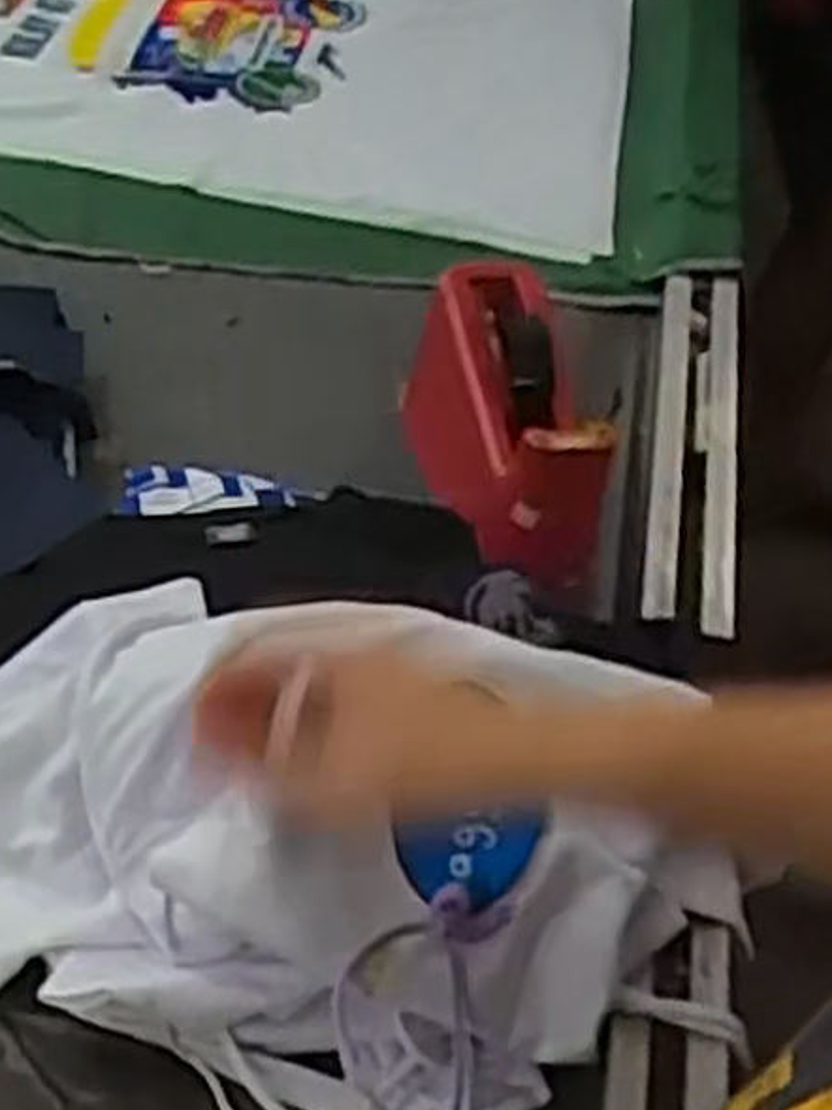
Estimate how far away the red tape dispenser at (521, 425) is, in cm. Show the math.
Edges: (439, 278), (588, 580)
Real size ≈ 20.0 cm
Apparent size = √((588 − 439)² + (580 − 278)²) = 337 px
Focal length ≈ 1480 px
Distance = focal length × real size ÷ apparent size = 1480 × 20.0 ÷ 337 = 87.8 cm
